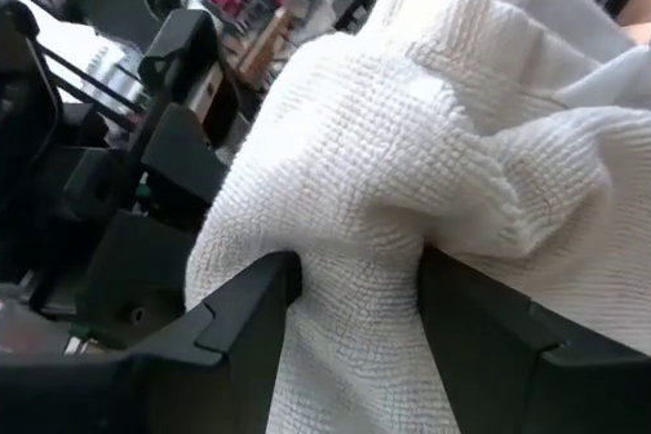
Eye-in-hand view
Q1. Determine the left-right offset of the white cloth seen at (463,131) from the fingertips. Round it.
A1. 2cm to the right

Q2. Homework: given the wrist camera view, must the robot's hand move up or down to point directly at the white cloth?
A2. up

